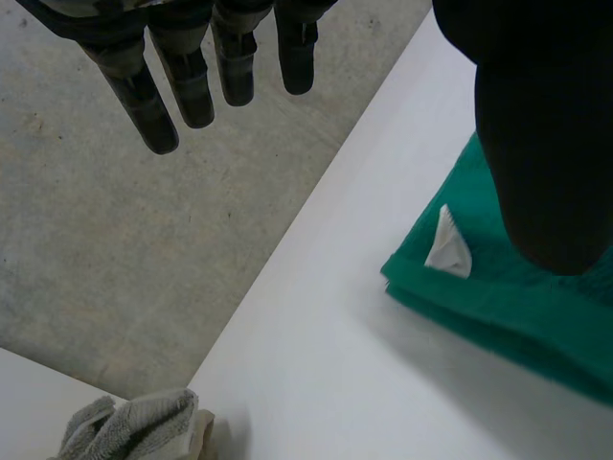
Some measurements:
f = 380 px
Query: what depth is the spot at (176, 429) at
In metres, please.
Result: 0.288m
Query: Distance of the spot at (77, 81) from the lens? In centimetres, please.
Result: 55.6cm
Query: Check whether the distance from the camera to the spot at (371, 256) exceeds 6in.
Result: Yes
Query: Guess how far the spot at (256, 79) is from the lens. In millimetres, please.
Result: 622mm
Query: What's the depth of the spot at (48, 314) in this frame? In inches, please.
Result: 23.3in
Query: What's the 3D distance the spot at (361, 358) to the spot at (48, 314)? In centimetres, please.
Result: 55.3cm
